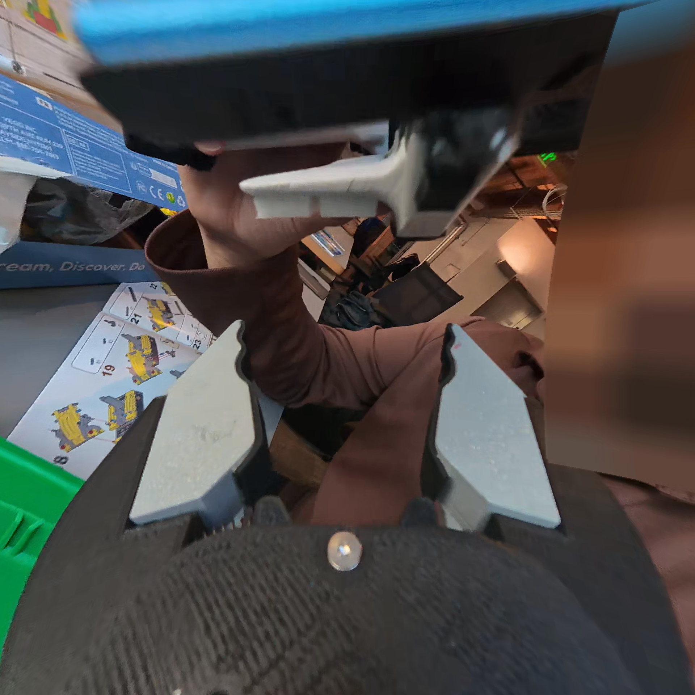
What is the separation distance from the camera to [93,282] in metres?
0.321

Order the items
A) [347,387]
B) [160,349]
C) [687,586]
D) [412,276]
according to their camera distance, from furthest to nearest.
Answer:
1. [412,276]
2. [347,387]
3. [160,349]
4. [687,586]

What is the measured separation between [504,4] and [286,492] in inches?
18.97

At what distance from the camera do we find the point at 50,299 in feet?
0.915

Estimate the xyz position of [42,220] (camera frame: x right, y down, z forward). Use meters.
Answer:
(-0.243, -0.101, 0.233)

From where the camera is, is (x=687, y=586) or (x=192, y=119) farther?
(x=687, y=586)

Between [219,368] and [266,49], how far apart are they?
84mm

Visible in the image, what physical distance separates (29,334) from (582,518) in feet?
1.206

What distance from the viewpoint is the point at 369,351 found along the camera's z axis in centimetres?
38.1

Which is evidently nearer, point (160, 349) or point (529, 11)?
point (529, 11)

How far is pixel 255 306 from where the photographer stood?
222mm

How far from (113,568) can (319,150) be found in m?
0.143

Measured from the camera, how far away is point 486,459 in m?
0.069

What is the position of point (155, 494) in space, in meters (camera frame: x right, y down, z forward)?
(-0.041, 0.031, 0.062)

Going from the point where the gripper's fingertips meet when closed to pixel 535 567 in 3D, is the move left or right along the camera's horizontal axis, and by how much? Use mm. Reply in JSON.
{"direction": "right", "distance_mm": 33}

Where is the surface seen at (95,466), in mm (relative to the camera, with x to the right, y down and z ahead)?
(-184, 86, 213)

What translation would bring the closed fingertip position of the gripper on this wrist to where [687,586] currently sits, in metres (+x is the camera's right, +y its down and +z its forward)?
(0.208, 0.161, 0.026)

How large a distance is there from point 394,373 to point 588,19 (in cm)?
35.2

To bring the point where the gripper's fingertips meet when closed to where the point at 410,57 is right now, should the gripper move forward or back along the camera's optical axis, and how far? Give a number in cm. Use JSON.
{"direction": "back", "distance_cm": 11.9}

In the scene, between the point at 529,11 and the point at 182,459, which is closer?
the point at 529,11

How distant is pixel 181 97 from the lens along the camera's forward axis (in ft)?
0.173

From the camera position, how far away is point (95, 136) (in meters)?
0.234

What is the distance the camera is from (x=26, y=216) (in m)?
0.224

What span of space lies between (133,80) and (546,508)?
105 mm

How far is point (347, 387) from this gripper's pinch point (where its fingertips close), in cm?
24.7

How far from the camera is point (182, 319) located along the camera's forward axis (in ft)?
1.228

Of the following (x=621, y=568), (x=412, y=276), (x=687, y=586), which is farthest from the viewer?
(x=412, y=276)
